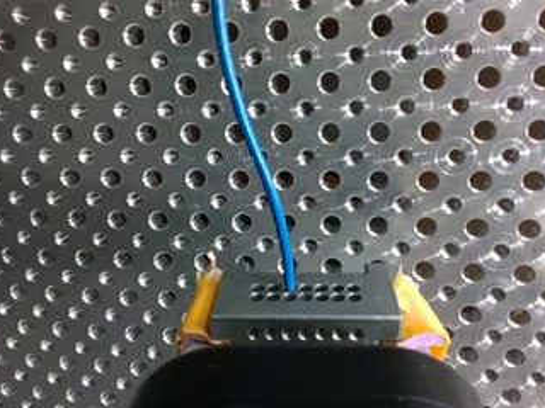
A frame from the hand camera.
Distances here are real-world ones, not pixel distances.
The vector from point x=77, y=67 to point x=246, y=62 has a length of 75 millimeters.
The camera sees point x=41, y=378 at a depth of 281 millimeters.
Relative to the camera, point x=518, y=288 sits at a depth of 212 millimeters.
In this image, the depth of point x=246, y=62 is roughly 210 millimeters.
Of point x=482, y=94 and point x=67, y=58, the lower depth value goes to point x=482, y=94.
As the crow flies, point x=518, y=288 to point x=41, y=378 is 245 millimeters.
